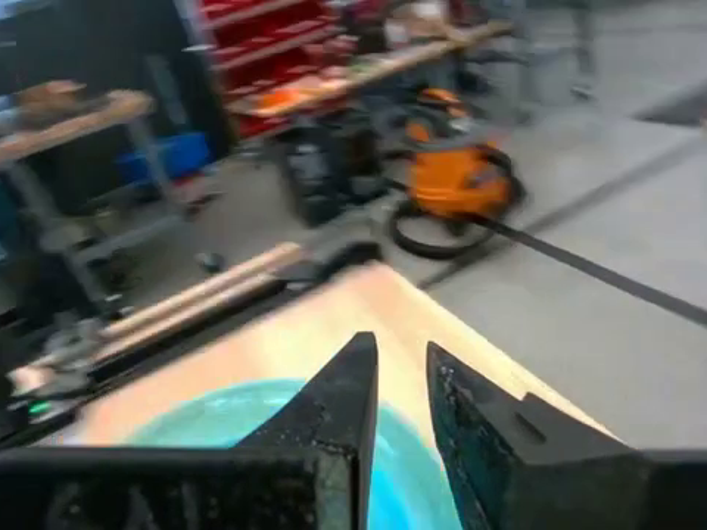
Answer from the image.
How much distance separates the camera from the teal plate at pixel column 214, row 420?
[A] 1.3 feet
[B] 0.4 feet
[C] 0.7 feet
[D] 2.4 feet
C
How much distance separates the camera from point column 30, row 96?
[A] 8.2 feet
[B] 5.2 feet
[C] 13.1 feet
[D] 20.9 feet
A
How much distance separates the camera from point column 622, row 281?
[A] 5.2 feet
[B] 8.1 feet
A
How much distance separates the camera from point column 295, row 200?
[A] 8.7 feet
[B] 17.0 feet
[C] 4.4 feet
A
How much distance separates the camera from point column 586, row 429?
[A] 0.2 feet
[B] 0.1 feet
A
